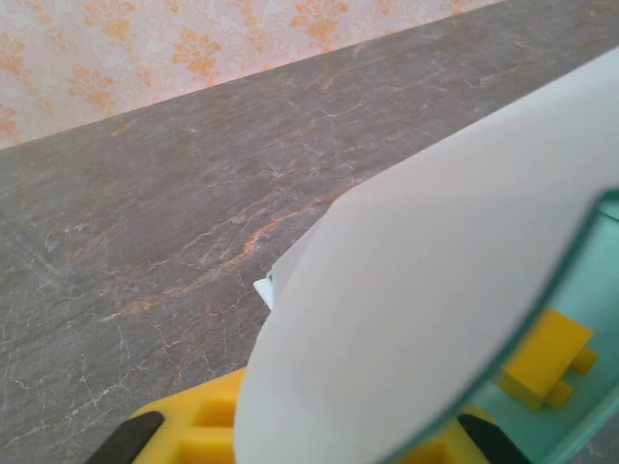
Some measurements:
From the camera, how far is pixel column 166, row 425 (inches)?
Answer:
2.4 in
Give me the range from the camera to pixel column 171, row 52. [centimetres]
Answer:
42.9 cm
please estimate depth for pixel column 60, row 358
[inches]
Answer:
8.4 in
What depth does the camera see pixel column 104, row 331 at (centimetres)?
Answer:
21.7 cm
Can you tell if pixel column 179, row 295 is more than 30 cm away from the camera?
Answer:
no
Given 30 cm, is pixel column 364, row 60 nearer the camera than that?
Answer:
no
